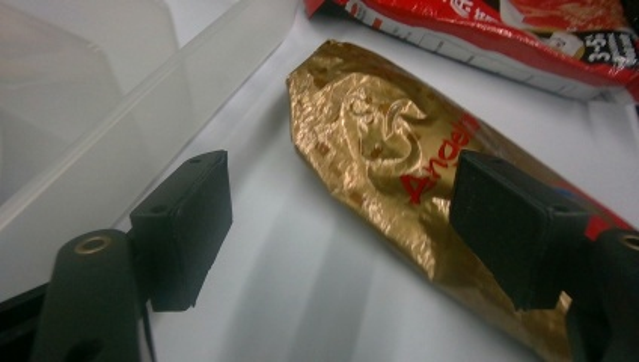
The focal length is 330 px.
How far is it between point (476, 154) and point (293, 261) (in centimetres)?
7.8

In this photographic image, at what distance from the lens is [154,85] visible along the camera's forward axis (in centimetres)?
9.8

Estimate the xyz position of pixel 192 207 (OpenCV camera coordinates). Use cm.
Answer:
(-3.0, 0.6, 7.7)

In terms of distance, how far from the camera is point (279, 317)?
12.0 cm

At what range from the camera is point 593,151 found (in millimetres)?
201

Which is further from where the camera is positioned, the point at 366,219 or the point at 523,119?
the point at 523,119

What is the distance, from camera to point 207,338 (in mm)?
112

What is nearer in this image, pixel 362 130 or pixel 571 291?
pixel 571 291

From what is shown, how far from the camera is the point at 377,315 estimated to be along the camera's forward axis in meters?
0.127

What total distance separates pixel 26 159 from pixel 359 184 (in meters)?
0.136

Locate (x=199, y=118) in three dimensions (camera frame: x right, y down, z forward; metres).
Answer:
(-0.053, -0.028, 0.143)

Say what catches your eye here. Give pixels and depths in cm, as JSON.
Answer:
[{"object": "packet", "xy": [391, 151], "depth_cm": 13.8}]

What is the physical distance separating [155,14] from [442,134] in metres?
0.177

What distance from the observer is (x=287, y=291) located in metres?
0.125

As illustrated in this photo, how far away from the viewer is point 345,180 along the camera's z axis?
0.447ft

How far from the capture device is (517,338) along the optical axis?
0.126 meters

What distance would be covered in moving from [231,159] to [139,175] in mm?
41

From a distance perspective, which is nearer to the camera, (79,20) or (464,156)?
(464,156)
